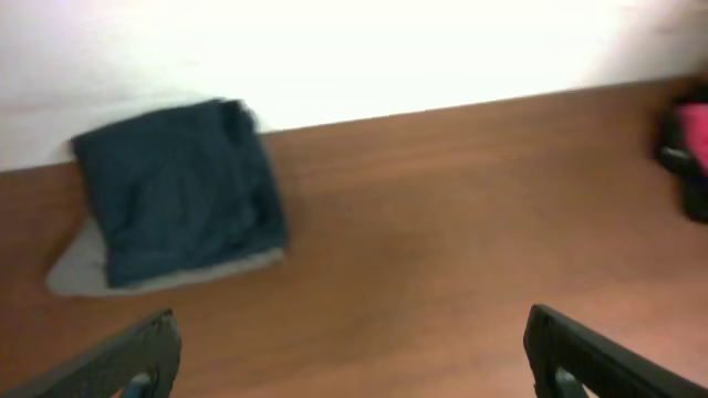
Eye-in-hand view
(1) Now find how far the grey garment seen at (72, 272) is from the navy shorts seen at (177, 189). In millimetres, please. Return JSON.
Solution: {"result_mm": 171}
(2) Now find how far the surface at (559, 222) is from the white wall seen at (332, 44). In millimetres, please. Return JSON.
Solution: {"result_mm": 481}
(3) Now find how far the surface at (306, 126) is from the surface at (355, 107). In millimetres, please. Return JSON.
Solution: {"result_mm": 101}
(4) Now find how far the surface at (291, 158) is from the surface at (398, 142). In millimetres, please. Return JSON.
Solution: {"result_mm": 206}
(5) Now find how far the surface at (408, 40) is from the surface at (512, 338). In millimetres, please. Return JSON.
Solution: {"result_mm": 481}
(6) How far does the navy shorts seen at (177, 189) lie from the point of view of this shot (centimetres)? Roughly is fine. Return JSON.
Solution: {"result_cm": 52}
